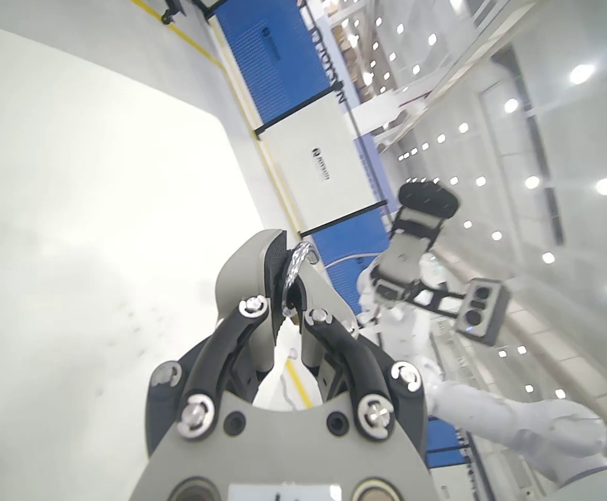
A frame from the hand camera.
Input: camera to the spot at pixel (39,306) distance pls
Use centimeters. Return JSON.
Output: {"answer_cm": 17.5}
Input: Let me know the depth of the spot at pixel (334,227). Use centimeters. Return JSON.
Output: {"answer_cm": 330.2}
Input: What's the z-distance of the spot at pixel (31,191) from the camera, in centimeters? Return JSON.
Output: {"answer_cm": 18.9}
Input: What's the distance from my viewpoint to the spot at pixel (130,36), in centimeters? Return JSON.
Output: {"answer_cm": 141.9}
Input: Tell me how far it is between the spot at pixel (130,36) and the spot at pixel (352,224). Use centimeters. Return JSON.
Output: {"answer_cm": 272.0}
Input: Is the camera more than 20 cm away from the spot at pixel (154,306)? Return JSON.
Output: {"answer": true}
